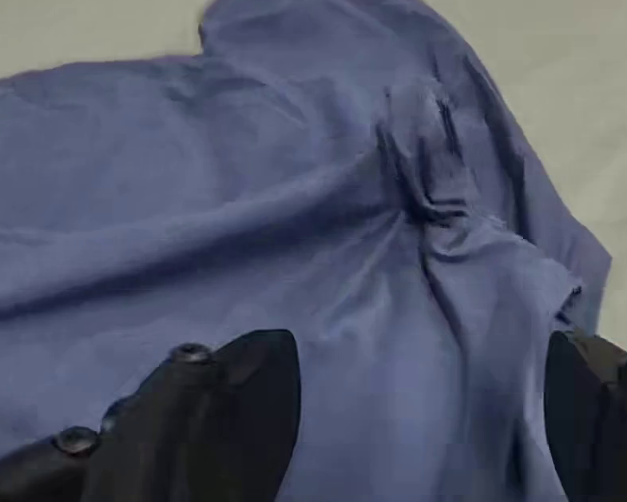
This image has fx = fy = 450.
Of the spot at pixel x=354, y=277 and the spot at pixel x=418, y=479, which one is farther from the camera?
the spot at pixel x=354, y=277
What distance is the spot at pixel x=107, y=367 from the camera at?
192 millimeters
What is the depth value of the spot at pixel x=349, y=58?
265 millimeters
